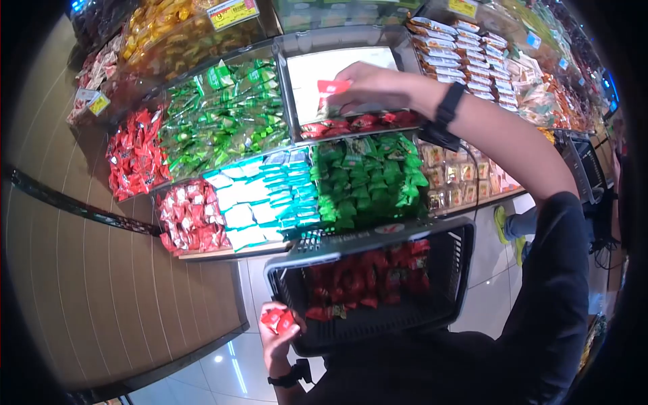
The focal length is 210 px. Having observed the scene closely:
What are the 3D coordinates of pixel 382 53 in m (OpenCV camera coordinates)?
(0.166, -0.381, 0.410)

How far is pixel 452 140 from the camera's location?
0.797ft

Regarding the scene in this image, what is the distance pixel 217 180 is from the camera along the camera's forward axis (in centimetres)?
53.4

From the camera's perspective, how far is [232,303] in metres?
1.014

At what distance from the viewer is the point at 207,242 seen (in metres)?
0.603

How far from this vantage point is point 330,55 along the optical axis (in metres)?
0.421

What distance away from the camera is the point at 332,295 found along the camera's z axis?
594mm

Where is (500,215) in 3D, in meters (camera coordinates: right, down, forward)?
(1.356, 0.092, 1.094)

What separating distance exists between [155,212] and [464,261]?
0.976 metres

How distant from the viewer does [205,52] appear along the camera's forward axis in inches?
12.58

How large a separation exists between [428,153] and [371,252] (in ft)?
1.105

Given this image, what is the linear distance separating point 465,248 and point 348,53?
0.561 metres

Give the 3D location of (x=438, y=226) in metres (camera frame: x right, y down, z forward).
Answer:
(0.262, 0.051, 0.393)

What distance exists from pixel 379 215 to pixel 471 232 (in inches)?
9.62

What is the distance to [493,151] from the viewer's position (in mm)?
176

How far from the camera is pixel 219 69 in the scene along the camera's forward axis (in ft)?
1.118

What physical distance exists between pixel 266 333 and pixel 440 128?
491 millimetres

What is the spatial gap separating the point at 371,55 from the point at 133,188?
0.713 metres
